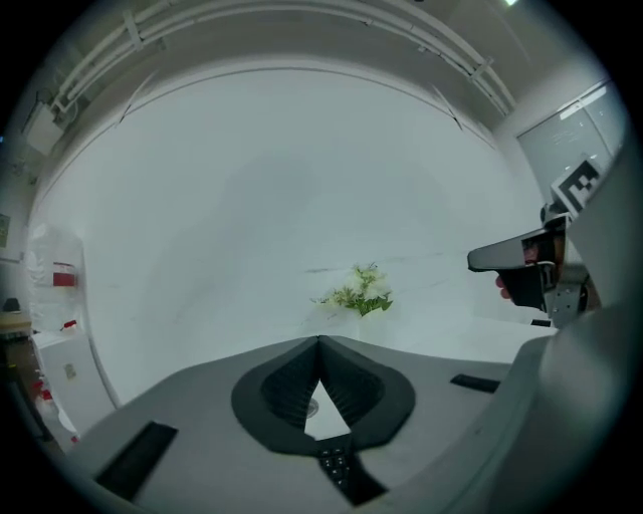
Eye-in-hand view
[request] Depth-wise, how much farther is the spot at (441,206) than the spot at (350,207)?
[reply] By about 8.3 centimeters.
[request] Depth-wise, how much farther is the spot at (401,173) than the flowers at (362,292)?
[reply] By about 10.0 centimeters.
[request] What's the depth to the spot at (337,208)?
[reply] Looks like 48.4 centimeters.
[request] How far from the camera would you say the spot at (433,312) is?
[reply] Depth: 50.3 centimeters.
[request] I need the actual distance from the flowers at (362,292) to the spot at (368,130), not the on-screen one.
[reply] I get 70.2 centimeters.
